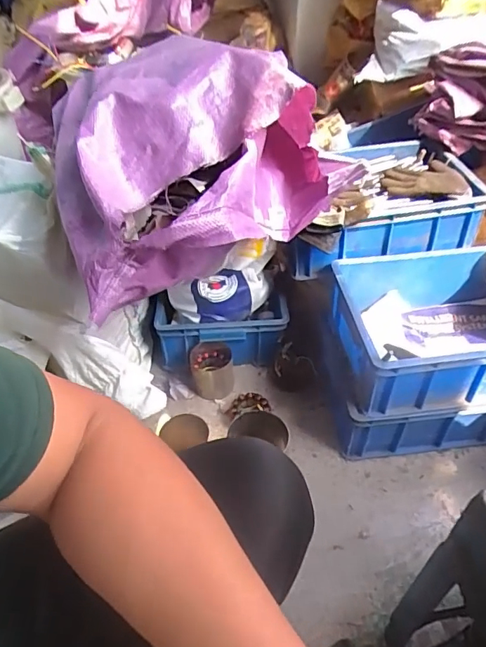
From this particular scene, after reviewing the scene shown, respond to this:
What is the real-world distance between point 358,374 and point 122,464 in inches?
26.97

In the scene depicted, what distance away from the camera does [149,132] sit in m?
0.694

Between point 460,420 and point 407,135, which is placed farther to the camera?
point 407,135

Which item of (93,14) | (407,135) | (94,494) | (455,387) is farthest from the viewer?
(93,14)

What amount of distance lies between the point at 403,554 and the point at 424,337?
410 millimetres

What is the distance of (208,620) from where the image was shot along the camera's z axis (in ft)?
0.944

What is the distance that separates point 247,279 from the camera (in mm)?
1012

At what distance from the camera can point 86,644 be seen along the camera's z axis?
1.305 ft

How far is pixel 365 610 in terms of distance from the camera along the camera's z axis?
0.761 m

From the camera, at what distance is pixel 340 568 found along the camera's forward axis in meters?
0.812

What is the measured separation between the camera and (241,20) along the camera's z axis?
1.524 meters

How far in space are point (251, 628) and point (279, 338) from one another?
79.5 centimetres

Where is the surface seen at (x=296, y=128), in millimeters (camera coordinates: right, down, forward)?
(79, -289, 709)

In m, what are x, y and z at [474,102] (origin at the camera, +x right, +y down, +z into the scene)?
(0.476, -0.454, 0.983)

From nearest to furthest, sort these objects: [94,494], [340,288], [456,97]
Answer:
[94,494] < [340,288] < [456,97]

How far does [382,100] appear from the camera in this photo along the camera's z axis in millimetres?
1293

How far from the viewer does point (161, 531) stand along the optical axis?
0.325 m

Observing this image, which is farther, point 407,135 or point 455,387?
point 407,135

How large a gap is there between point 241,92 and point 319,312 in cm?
46.7

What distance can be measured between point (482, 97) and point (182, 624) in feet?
3.495

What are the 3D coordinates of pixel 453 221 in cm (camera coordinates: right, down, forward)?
(41.6, -20.2, 94.5)

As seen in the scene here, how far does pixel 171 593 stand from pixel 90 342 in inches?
20.50
